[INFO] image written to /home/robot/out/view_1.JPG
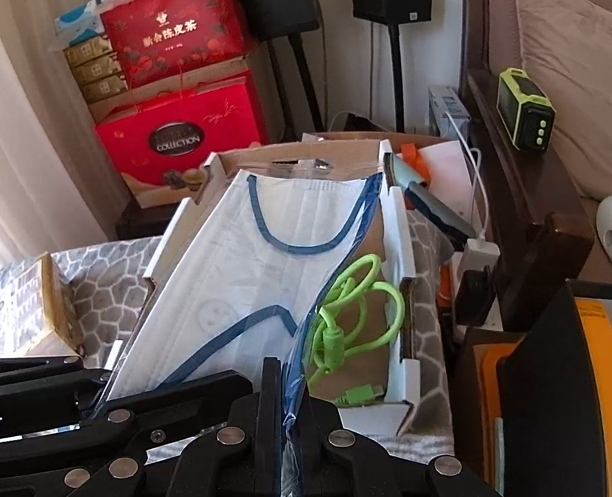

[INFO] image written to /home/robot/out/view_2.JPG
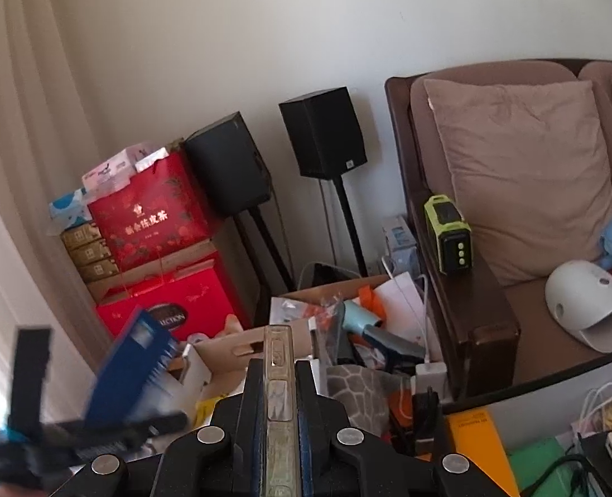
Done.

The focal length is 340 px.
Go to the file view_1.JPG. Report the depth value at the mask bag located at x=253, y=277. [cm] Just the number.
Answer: 15.6
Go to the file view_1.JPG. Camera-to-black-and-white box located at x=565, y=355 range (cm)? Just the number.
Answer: 15.5
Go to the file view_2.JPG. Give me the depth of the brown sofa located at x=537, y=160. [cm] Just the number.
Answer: 68.0
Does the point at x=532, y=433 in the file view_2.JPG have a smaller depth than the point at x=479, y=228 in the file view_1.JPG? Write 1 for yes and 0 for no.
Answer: 1
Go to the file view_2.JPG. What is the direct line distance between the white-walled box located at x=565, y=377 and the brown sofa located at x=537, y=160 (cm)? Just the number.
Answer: 64.4
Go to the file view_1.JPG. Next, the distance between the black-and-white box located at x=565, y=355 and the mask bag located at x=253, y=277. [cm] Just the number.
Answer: 18.7
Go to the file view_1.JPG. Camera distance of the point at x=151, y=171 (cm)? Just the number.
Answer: 66.1
